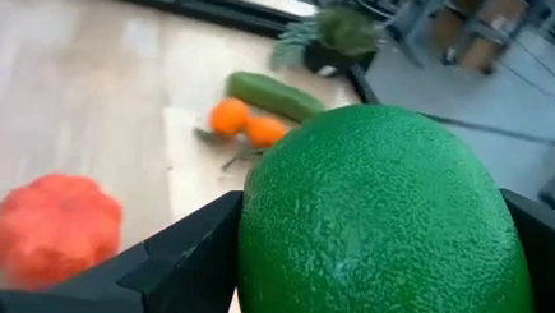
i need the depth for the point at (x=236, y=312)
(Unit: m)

~0.333m

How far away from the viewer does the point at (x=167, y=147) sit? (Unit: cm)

~42.7cm

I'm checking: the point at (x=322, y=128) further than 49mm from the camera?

Yes

